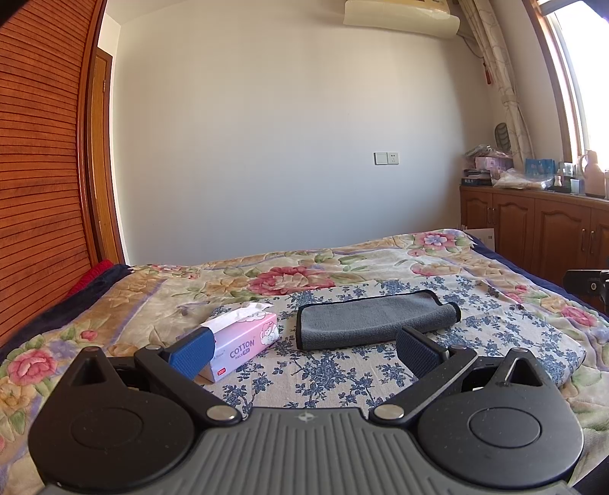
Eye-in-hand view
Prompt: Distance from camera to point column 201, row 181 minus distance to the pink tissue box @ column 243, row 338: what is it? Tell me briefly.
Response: 1.289 metres, approximately.

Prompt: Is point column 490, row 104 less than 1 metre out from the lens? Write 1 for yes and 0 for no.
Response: 0

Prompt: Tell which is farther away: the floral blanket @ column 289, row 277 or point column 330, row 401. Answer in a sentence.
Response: The farther one is the floral blanket @ column 289, row 277.

